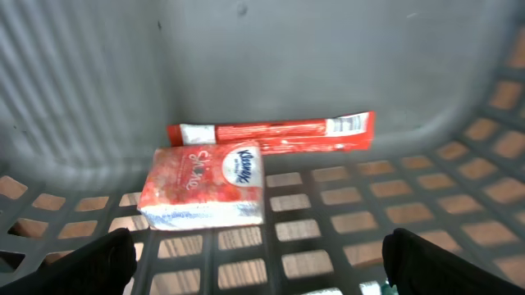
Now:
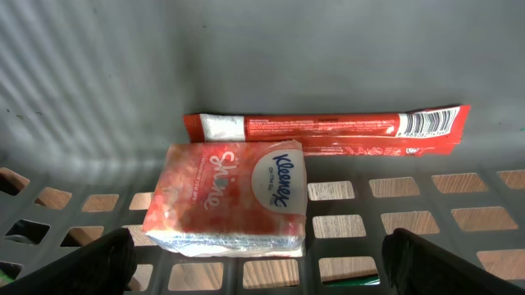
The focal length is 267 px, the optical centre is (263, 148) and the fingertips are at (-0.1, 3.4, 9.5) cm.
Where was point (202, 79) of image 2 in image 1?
[181, 97]
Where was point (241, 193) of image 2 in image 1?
[214, 176]
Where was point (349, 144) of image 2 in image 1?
[294, 143]
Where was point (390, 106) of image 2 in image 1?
[321, 114]
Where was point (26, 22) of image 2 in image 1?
[47, 57]
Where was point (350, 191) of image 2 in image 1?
[298, 179]
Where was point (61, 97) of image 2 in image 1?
[65, 114]
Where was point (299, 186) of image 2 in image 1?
[257, 169]
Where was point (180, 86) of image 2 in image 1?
[164, 104]
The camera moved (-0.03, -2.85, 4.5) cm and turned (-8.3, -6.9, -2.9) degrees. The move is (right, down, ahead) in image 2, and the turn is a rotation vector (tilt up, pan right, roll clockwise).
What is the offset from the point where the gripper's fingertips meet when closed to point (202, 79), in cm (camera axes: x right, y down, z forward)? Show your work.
Match in image 1: (181, 97)
Lens distortion: small
Corrected for the turn = (181, 97) rotated by (8.3, 6.9, 2.9) degrees = (216, 54)
Disparity in y = 54 - 79 = -25 px
Pixels from centre = 54 - 148 = -94 px
Depth = (focal length * move down - pixels from centre * move ahead) / disparity = (267 * (-2.85) - (-94) * 4.5) / (-25) = (-760.95 - (-423)) / (-25) = -337.95 / (-25) = 13.5 cm
Right of the camera = (x - centre x) * depth / focal length = (202 - 263) * 13.5 / 267 = -3.1 cm
Down from the camera = (y - centre y) * depth / focal length = (79 - 148) * 13.5 / 267 = -3.5 cm
Offset = (right, down, depth) - fingertips = (-3.1, -3.5, 13.5) - (-0.1, 3.4, 9.5) = (-3.0, -6.9, 4.0) cm
Between the fingers? no
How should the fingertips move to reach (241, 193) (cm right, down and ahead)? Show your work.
Match in image 1: (214, 176)
Lens distortion: small
Corrected for the turn = (214, 176) rotated by (8.3, 6.9, 2.9) degrees = (246, 135)
Disparity in y = 135 - 193 = -58 px
Pixels from centre = 135 - 148 = -13 px
Depth = (focal length * move down - pixels from centre * move ahead) / disparity = (267 * (-2.85) - (-13) * 4.5) / (-58) = (-760.95 - (-58.5)) / (-58) = -702.45 / (-58) = 12.1 cm
Right of the camera = (x - centre x) * depth / focal length = (241 - 263) * 12.1 / 267 = -1.0 cm
Down from the camera = (y - centre y) * depth / focal length = (193 - 148) * 12.1 / 267 = 2.0 cm
Offset = (right, down, depth) - fingertips = (-1.0, 2.0, 12.1) - (-0.1, 3.4, 9.5) = (-0.9, -1.4, 2.6) cm
Between the fingers? no
